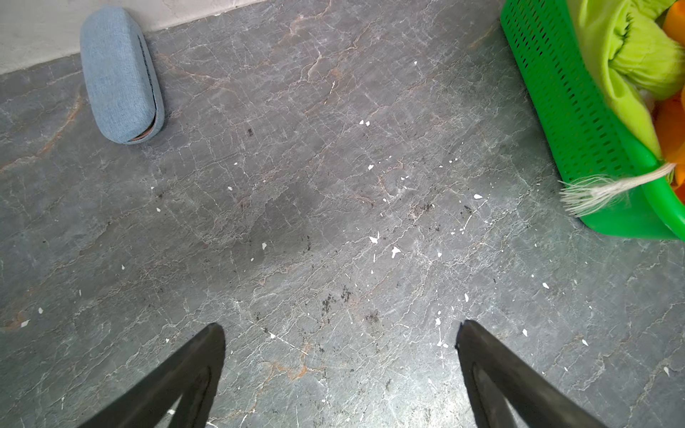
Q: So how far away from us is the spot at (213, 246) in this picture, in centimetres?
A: roughly 23.9 cm
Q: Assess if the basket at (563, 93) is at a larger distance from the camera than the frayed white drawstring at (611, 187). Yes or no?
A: yes
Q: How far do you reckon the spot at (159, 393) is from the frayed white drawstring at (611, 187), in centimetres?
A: roughly 31.2 cm
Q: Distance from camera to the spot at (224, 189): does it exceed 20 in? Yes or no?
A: no
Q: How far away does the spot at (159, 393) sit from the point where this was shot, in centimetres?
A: roughly 6.4 cm
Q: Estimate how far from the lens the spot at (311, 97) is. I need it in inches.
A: roughly 11.4 in
